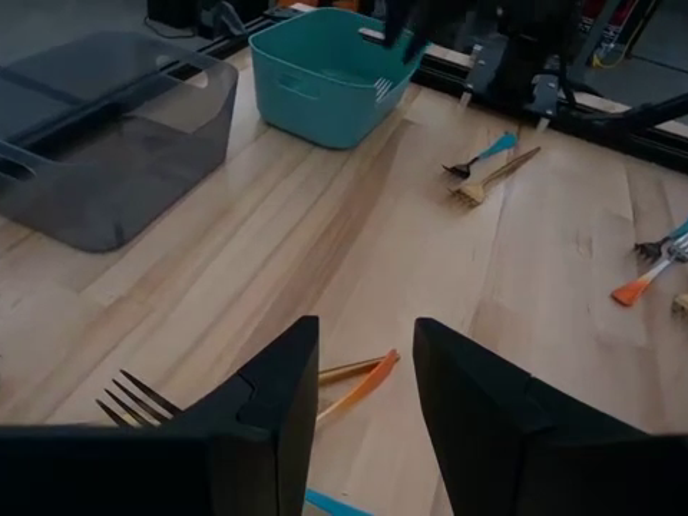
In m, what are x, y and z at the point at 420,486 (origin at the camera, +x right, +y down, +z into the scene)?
(0.042, 0.126, 0.254)

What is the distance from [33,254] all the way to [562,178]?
0.53 metres

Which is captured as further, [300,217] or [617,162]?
[617,162]

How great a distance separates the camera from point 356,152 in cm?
49.7

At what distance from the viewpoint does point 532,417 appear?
0.06m

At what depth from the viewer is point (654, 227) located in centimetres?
50.0

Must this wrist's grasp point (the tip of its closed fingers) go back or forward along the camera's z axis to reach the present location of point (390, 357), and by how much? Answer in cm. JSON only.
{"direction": "forward", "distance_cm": 19.2}

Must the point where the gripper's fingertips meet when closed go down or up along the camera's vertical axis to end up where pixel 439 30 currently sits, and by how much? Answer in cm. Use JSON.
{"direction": "up", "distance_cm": 20.8}

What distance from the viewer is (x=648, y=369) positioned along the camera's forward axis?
0.35 m

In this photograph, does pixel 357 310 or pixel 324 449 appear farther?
pixel 357 310

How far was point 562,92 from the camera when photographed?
66.3cm

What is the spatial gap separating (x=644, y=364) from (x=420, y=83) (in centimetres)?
46.8

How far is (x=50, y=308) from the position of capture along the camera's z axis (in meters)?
0.29

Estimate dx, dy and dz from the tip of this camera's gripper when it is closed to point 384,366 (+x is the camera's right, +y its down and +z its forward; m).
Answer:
(0.019, 0.049, 0.188)

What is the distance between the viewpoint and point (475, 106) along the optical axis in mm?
644

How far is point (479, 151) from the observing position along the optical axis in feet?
1.81

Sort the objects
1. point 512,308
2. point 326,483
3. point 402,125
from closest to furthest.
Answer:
point 326,483
point 512,308
point 402,125

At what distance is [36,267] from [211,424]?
31.7 cm

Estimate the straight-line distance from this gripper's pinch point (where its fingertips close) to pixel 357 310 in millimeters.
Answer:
229

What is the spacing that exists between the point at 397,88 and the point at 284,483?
0.50 m

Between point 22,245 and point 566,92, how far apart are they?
66.5 centimetres

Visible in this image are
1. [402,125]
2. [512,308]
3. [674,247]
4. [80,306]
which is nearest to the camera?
[80,306]

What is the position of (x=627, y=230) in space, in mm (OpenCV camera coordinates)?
(293, -29, 486)

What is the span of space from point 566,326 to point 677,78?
14.436ft

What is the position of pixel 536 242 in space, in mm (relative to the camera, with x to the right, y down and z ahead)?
(180, -14, 439)

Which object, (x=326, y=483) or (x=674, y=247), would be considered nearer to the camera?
(x=326, y=483)

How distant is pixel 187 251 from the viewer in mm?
347
